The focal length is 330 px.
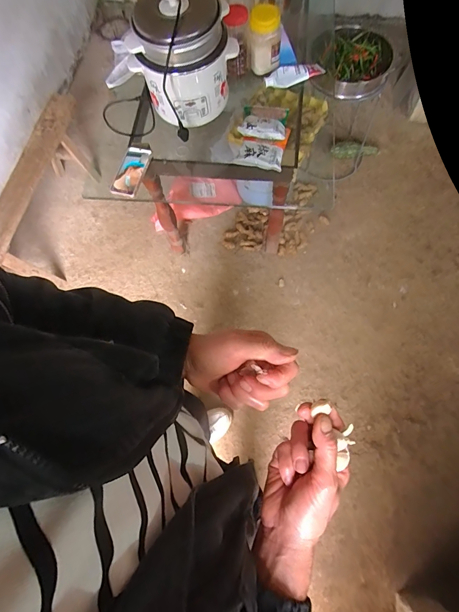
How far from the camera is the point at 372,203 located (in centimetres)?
156.4

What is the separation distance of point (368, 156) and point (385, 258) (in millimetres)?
544

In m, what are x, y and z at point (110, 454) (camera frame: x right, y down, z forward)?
(-0.073, 0.091, 0.203)

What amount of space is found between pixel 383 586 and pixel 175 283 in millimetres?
1343

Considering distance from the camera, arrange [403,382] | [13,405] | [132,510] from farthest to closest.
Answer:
[403,382] > [132,510] > [13,405]

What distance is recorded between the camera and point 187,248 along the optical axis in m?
1.53

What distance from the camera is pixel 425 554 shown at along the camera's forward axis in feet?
3.80

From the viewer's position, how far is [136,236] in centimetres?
153.2

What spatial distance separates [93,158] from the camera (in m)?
1.71

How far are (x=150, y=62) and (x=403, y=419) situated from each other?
4.643 ft

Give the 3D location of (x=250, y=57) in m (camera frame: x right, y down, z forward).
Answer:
(0.063, -0.759, 1.008)

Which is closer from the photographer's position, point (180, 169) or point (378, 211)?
point (180, 169)

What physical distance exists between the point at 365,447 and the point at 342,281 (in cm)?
67.3

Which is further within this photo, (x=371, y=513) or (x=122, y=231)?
(x=122, y=231)

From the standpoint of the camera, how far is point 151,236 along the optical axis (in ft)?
5.00

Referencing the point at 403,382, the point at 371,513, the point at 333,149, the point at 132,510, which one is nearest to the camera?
the point at 132,510

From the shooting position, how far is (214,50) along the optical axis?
2.674 feet

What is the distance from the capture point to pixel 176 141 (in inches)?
61.95

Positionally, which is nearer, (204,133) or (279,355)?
(279,355)

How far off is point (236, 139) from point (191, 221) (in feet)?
1.46

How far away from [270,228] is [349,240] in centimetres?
44.3

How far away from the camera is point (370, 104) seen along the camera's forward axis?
159.5cm

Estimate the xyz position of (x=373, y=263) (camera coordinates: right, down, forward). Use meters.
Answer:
(0.641, -0.190, 1.472)
